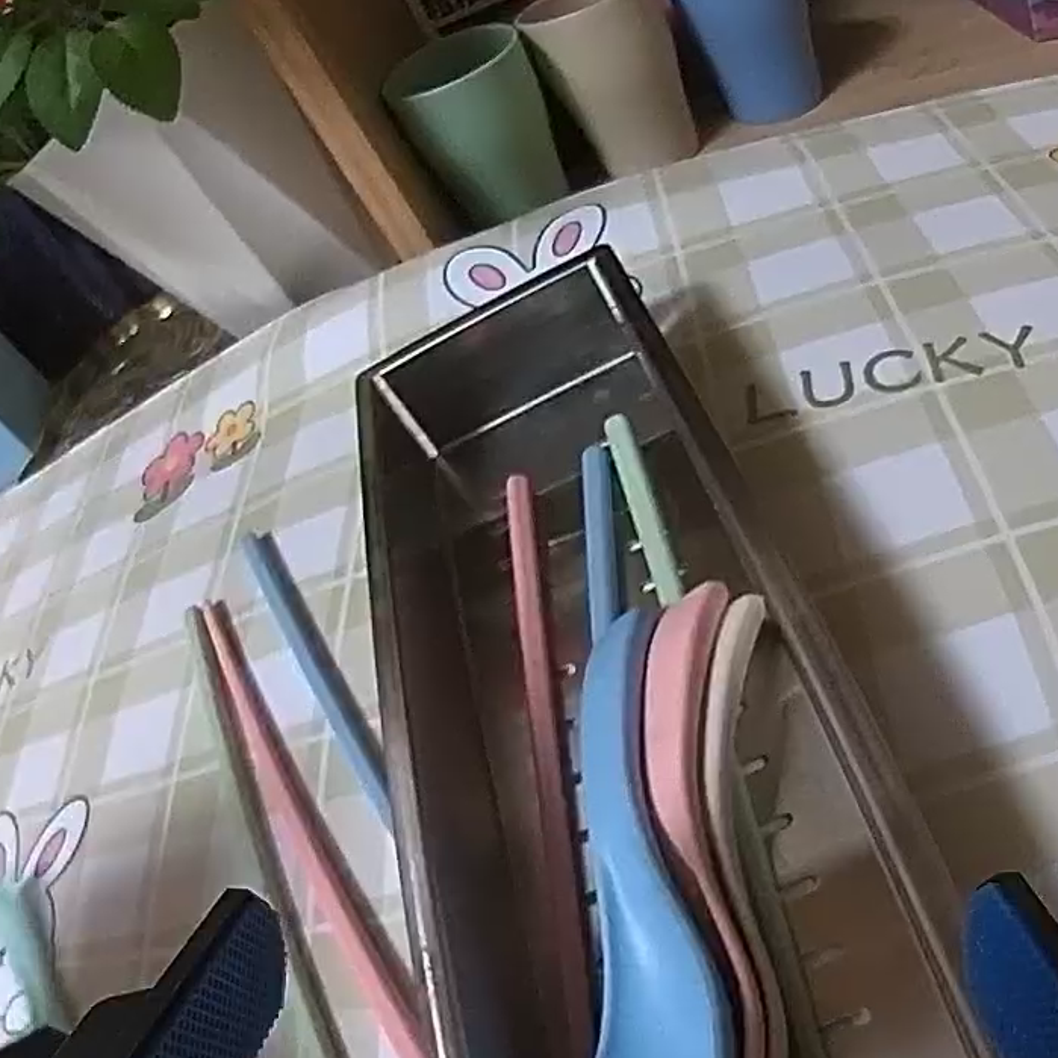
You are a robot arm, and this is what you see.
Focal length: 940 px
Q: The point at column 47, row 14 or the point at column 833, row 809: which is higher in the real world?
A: The point at column 47, row 14.
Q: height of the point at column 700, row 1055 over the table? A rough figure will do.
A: 3 cm.
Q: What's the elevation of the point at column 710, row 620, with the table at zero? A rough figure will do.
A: 2 cm.
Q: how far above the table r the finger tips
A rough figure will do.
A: 7 cm.
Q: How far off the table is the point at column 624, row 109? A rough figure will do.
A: 2 cm.
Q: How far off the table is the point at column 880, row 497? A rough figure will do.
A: 0 cm.
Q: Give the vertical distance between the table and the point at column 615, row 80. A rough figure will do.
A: 4 cm.
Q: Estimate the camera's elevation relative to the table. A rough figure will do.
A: 19 cm.
